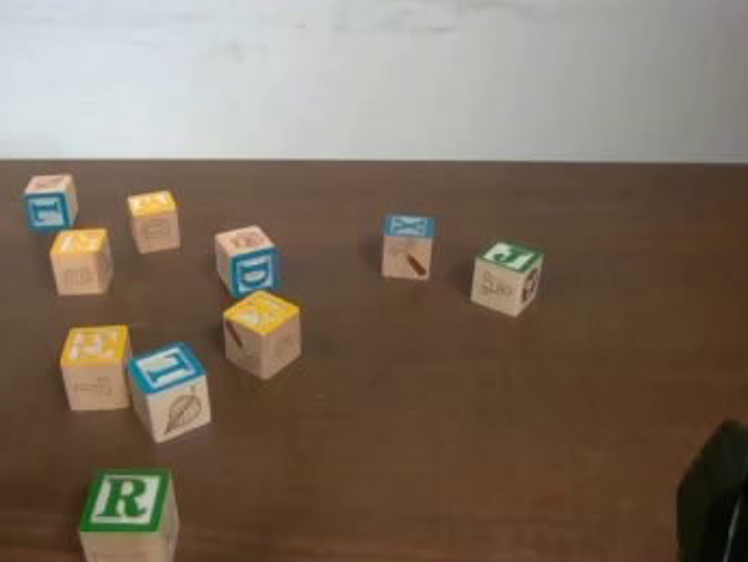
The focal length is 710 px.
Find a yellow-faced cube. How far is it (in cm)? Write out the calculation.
Pixel: (261, 322)
Edges: (262, 291), (262, 378)
Span in the image = 378 - 291 = 87 px
Physical span ~ 4.7 cm
Depth = focal length * physical span / span in the image = 710 * 4.7 / 87 = 38.4 cm
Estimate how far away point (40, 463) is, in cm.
32.7
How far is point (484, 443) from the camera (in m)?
0.332
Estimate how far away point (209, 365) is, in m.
0.387
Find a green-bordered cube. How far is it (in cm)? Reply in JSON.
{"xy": [131, 504], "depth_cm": 26.6}
